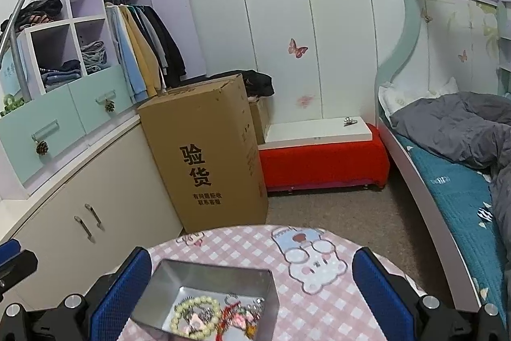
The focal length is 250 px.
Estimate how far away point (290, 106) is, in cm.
162.5
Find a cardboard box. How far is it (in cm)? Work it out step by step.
Pixel: (259, 106)
Opposite edges: (257, 97), (265, 139)
Size in the image = √((265 - 257)² + (139 - 97)²) = 43 px
Real size ≈ 26.0 cm
Depth = focal length · real size / size in the image = 250 · 26.0 / 43 = 151.2 cm
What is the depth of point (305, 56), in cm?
142.4
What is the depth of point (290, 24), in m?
1.323
